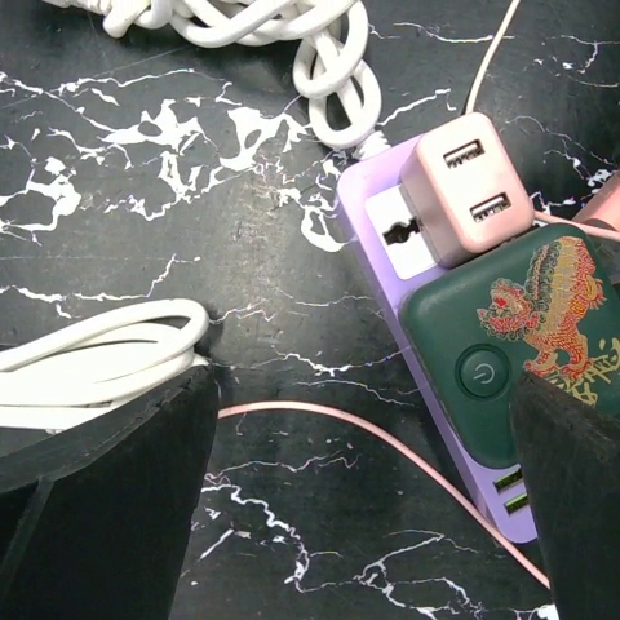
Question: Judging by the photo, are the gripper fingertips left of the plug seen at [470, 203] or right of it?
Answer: Left

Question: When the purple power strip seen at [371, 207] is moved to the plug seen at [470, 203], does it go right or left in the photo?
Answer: Right

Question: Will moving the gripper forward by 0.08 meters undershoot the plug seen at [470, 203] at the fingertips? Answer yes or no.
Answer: No

